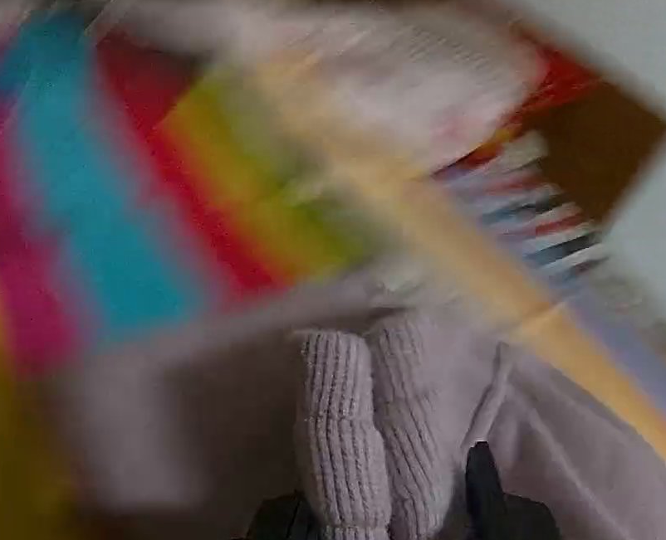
**Which of the spot at column 504, row 156 and the spot at column 660, row 424 is the camera farther from?**
the spot at column 504, row 156

**please estimate depth for the spot at column 40, row 489
In millimeters, please.**
133 mm

**The spot at column 433, row 135 — depth? In millimeters, please.**
1048 mm

**Determine whether the spot at column 428, row 60 is located at a distance greater than 2000 mm from the camera. Reply YES or NO.**
NO

